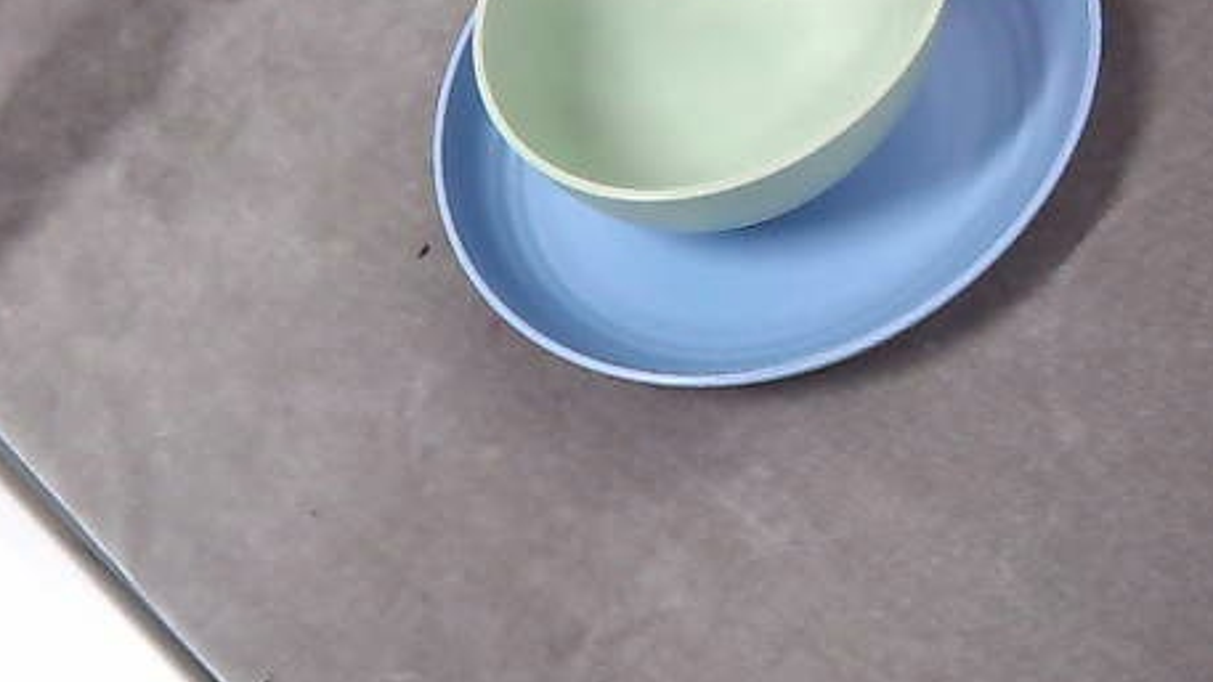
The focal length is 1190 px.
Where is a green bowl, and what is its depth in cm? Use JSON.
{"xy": [702, 46], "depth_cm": 39.8}
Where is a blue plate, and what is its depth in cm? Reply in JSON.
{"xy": [779, 298], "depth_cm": 36.0}
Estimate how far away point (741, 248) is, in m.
0.370
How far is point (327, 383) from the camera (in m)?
0.412
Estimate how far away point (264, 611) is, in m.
0.391
